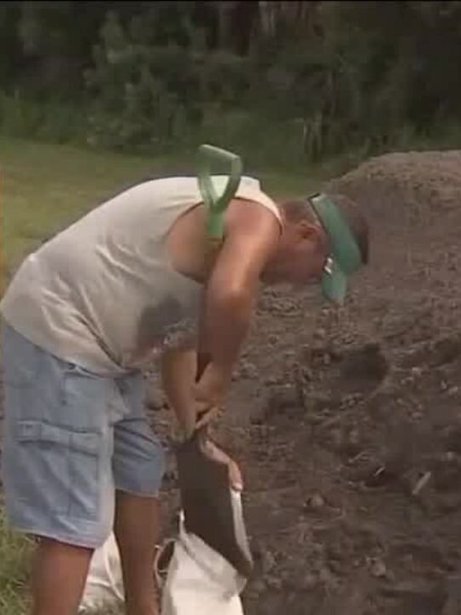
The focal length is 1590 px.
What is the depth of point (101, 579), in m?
4.45
